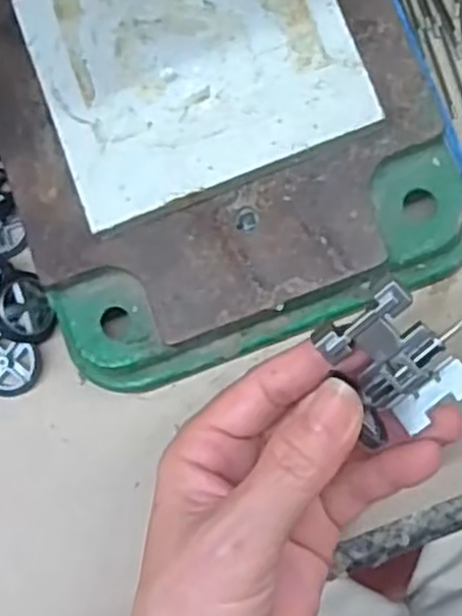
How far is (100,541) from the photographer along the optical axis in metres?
0.311

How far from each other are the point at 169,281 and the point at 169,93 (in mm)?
65

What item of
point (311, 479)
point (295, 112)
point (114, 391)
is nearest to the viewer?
point (311, 479)

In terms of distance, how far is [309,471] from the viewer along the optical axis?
219mm

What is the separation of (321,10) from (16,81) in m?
0.117

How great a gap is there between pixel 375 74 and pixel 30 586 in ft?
0.782

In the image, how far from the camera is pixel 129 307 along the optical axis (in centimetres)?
28.7

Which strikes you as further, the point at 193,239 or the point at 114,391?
the point at 114,391

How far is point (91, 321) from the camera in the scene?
0.940 feet

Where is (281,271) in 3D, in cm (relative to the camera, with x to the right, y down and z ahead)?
(1.8, -1.3, 26.4)

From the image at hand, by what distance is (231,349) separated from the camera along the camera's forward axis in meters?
0.292

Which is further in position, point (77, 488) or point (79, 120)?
point (77, 488)

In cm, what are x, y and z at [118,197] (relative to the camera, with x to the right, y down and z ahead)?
(-3.8, -3.8, 26.4)

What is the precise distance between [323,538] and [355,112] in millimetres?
146

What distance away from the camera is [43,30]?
0.902ft

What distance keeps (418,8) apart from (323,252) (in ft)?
0.397

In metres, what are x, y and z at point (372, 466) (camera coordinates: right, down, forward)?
(0.047, 0.052, 0.253)

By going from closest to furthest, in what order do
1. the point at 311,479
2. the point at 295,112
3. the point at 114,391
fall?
the point at 311,479 → the point at 295,112 → the point at 114,391

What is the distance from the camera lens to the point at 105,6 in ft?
0.892

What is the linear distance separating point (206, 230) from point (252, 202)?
0.062ft

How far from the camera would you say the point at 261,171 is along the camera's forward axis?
0.261m

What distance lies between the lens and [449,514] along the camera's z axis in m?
0.285
